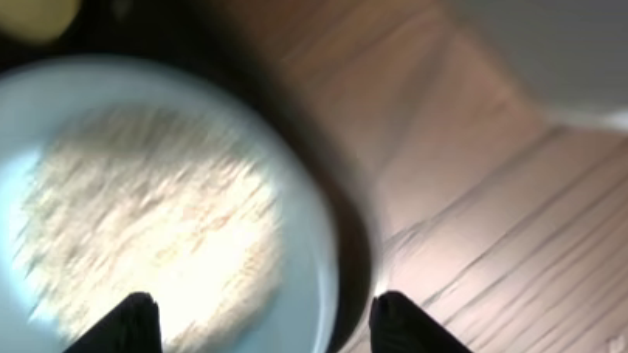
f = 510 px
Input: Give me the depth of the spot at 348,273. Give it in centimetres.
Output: The camera is 17.8 cm from the spot at 348,273.
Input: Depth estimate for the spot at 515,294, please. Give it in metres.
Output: 0.192 m, roughly.
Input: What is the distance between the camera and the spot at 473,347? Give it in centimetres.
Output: Depth: 19.5 cm.
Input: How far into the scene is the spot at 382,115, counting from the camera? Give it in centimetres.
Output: Roughly 17.2 cm.
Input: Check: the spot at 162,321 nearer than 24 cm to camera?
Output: yes
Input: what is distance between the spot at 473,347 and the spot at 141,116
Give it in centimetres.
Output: 14.5 cm or so.
